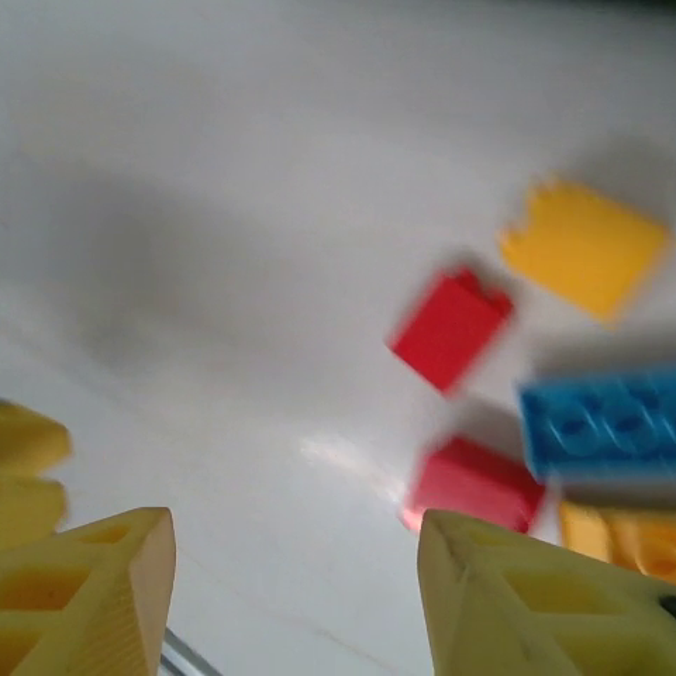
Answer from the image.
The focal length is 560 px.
The yellow brick seen at (x=587, y=247) measures 3.9 centimetres across.
The depth of the yellow brick seen at (x=587, y=247) is 16.8 centimetres.
The image puts the blue brick seen at (x=668, y=421) at a depth of 17.0 centimetres.
